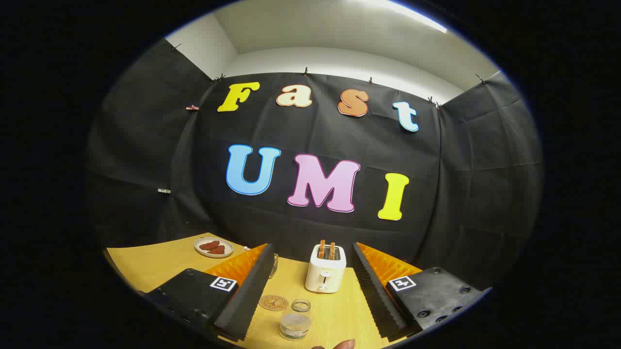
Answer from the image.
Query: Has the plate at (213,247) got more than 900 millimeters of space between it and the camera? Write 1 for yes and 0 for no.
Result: 0
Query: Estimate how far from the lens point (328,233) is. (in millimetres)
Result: About 777 millimeters.
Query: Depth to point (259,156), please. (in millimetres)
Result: About 842 millimeters.
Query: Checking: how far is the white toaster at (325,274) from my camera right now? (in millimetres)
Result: About 426 millimeters.
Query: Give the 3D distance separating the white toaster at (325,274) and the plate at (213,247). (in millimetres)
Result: About 567 millimeters.
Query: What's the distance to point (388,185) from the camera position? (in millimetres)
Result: About 800 millimeters.
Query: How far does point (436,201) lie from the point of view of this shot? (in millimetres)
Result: About 770 millimeters.
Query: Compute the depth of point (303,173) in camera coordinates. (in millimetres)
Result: About 810 millimeters.
